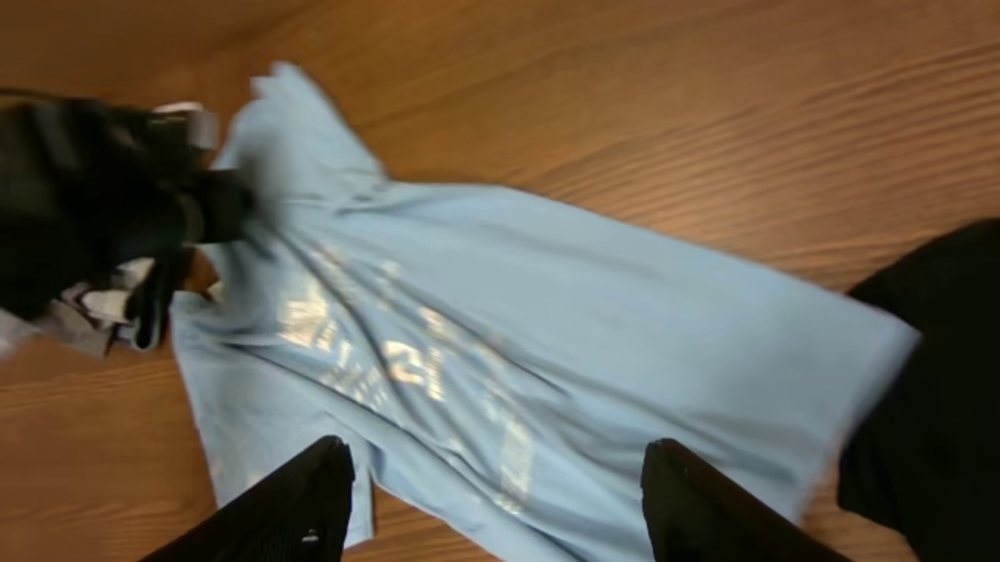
> teleop check: sideways distance from claw to the shirt at (547,311)?
Just about 4.3 cm to the right.
> Along the approach direction, how far must the gripper still advance to reach the shirt at (547,311)?
The shirt at (547,311) is 32.4 cm ahead.
